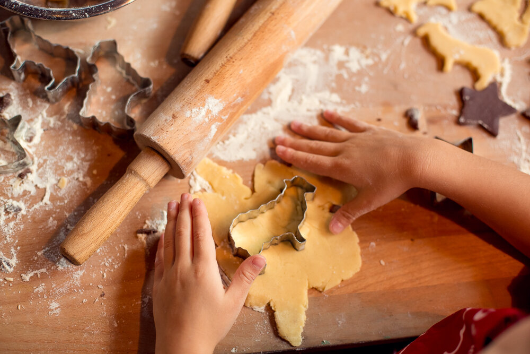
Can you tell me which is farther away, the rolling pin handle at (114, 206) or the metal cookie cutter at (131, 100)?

the metal cookie cutter

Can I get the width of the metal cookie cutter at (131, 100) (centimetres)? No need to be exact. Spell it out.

six centimetres

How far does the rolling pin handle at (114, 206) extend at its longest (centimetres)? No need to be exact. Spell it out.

eleven centimetres

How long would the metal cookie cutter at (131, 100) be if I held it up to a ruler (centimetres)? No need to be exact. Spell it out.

nine centimetres

